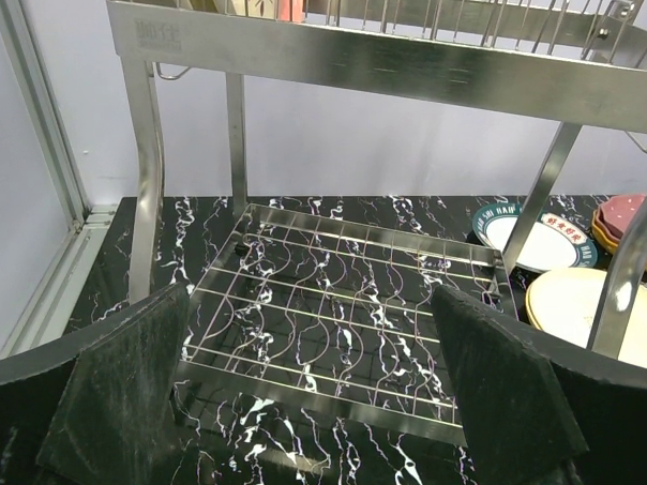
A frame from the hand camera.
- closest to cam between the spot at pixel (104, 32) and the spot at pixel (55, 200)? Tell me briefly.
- The spot at pixel (104, 32) is nearer.
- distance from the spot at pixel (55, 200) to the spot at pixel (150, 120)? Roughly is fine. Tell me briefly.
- About 471 mm.
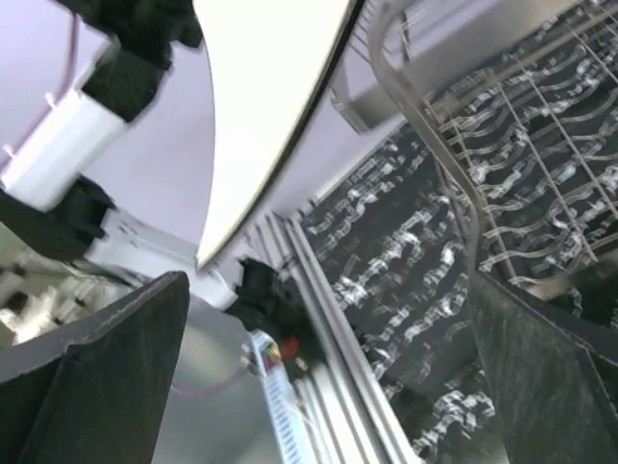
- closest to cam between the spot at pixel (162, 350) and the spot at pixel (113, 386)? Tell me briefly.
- The spot at pixel (113, 386) is nearer.
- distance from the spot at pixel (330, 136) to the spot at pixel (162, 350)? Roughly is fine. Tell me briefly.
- About 866 mm.
